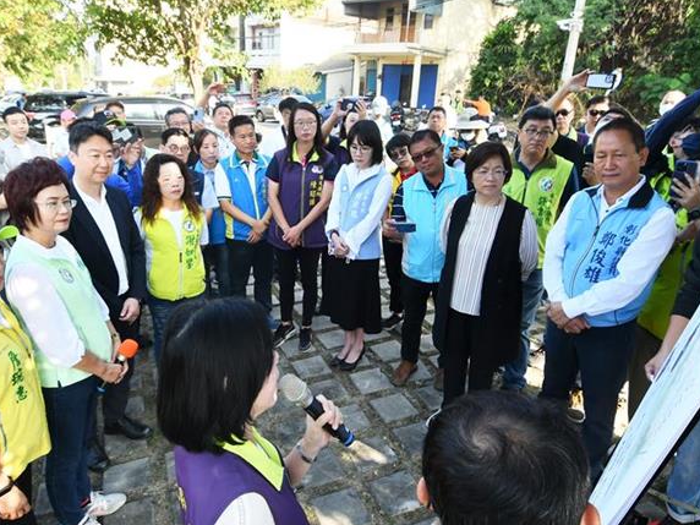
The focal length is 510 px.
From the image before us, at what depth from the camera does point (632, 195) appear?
102 inches

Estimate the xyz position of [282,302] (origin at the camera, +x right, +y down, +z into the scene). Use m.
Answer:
(-0.63, 0.37, 4.65)

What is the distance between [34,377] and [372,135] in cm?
273

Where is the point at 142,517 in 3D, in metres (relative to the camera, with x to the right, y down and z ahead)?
(-1.11, 1.35, 2.63)

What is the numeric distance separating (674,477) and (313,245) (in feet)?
9.32

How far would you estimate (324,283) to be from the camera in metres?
4.35

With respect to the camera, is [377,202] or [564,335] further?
[377,202]

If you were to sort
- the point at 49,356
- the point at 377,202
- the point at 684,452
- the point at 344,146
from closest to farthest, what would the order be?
the point at 49,356
the point at 684,452
the point at 377,202
the point at 344,146

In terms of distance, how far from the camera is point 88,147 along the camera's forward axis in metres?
2.76

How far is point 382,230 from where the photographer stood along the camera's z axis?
4242mm

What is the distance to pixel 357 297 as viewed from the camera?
161 inches

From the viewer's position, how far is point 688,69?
57.1 feet

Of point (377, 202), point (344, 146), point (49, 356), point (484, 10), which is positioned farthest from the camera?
point (484, 10)

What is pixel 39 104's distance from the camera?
17.3 meters

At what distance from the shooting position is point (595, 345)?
8.94 ft

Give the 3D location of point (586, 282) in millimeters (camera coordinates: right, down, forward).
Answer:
(1237, 103, 2733)

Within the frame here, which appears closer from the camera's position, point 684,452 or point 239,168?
point 684,452

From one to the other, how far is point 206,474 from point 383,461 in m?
2.11

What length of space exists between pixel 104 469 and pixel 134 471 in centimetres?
18

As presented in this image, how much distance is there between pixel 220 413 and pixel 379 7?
33.0 metres

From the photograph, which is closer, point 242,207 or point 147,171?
point 147,171

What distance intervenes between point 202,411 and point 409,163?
380 centimetres

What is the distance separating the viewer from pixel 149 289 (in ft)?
11.0
